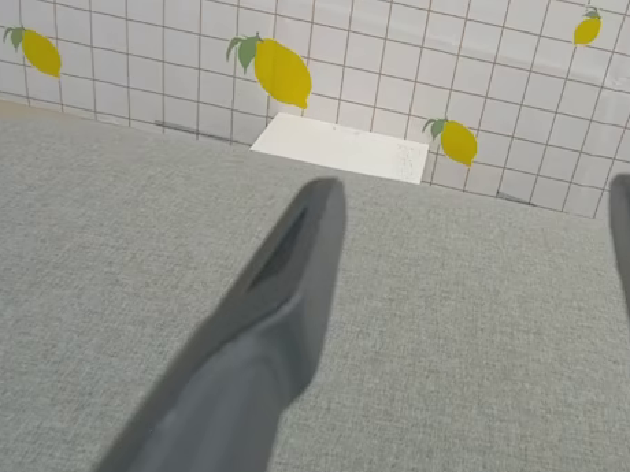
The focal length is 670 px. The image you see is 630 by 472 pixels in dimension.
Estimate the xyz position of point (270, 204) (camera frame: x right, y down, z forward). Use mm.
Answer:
(-24, -19, 383)

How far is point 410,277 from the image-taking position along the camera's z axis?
13.15 inches

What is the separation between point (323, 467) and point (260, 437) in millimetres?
176

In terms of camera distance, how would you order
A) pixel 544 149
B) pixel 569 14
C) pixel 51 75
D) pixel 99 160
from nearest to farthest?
1. pixel 99 160
2. pixel 569 14
3. pixel 544 149
4. pixel 51 75

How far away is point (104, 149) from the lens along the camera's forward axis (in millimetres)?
434

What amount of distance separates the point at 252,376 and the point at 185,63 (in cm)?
91.6

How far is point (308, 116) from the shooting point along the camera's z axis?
0.94 metres

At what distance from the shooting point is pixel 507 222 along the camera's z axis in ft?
1.30

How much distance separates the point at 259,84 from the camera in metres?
0.93

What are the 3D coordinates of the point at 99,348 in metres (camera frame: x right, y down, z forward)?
(-0.082, 0.042, 0.289)

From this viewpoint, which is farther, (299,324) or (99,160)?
(99,160)

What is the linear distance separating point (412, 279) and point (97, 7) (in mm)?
757

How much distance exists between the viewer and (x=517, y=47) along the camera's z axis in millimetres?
810

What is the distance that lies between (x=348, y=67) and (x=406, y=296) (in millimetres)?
619

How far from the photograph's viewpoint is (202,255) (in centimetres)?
33.8

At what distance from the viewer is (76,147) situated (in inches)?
17.13

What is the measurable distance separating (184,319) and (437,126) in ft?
2.18

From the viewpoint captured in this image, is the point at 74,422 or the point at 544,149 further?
the point at 544,149

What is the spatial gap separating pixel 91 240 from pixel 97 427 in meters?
0.12

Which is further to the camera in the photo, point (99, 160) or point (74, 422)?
point (99, 160)

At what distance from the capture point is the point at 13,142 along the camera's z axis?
1.431 feet

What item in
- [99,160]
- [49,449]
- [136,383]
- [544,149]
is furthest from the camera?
[544,149]

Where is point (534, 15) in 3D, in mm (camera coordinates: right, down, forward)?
(272, -278, 782)
